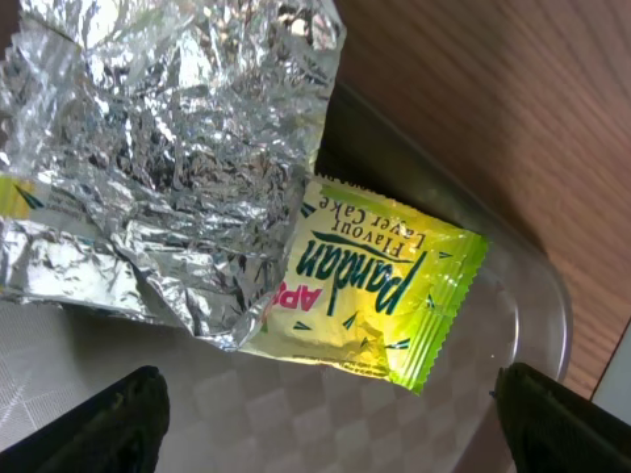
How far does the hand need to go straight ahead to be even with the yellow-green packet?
Around 36 mm to go.
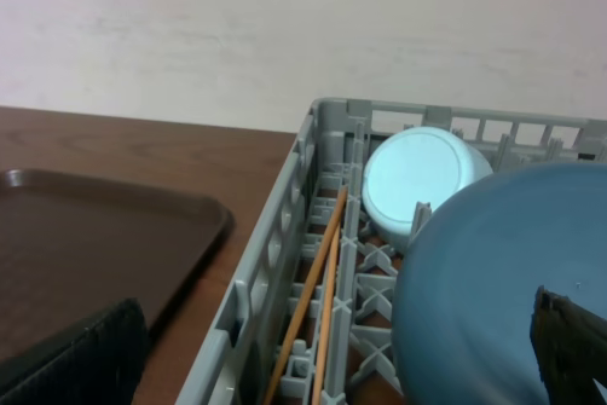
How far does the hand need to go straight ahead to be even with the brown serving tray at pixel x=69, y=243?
Around 239 mm to go.
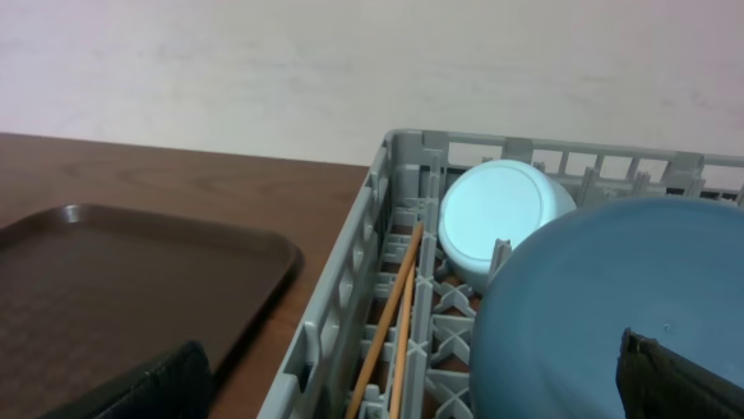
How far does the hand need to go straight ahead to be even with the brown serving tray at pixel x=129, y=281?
Around 241 mm to go.
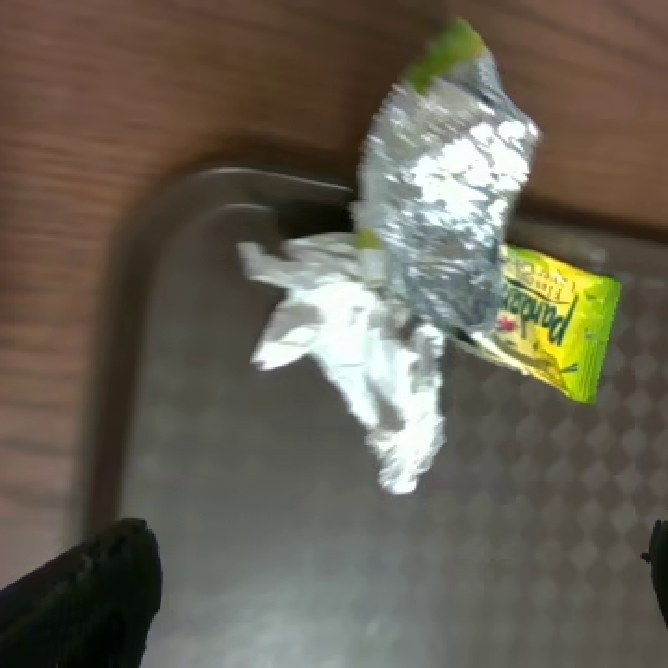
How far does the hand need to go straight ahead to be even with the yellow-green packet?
Around 160 mm to go.
